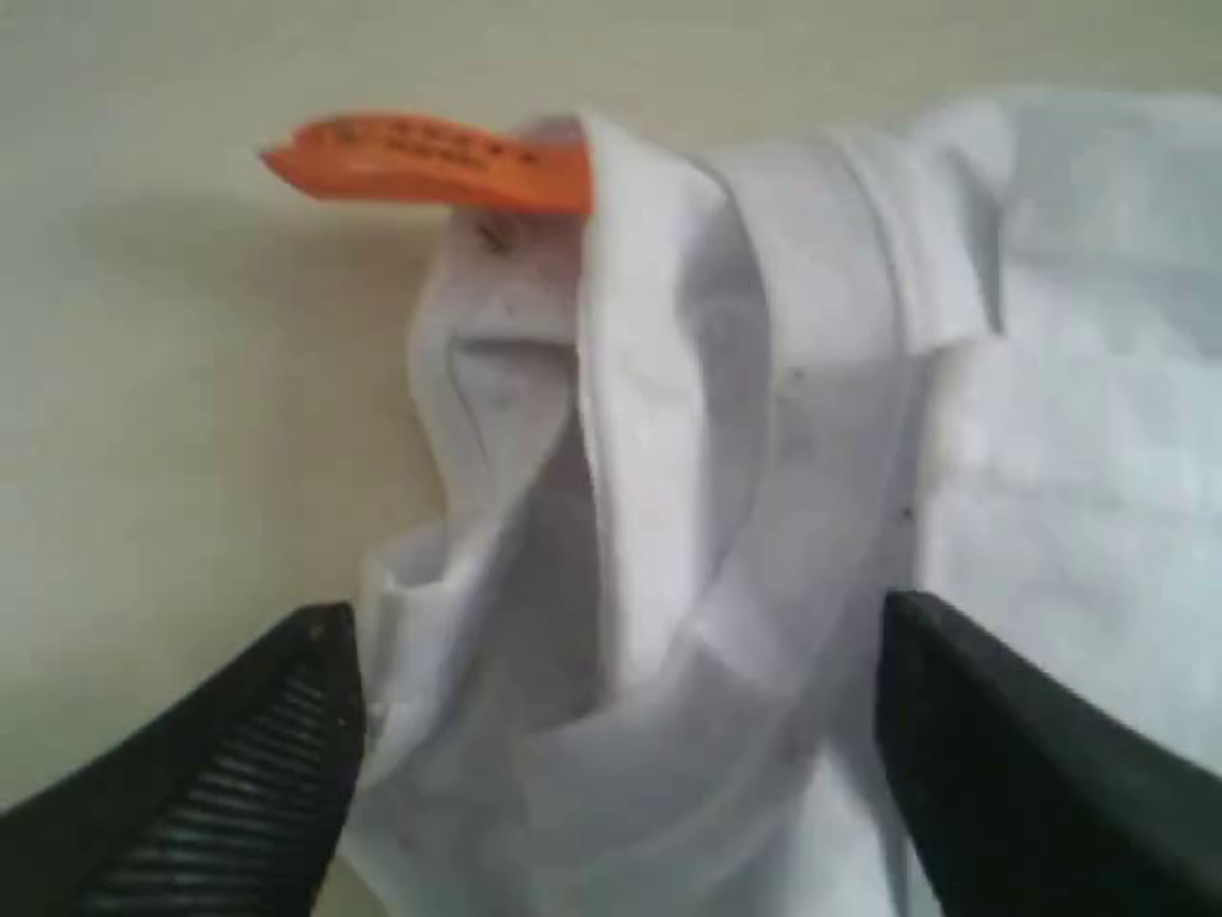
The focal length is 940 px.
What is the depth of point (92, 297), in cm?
16.7
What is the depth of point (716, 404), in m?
0.140
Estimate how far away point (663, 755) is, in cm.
12.2
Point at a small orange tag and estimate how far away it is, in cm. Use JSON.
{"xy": [541, 172], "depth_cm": 13.5}
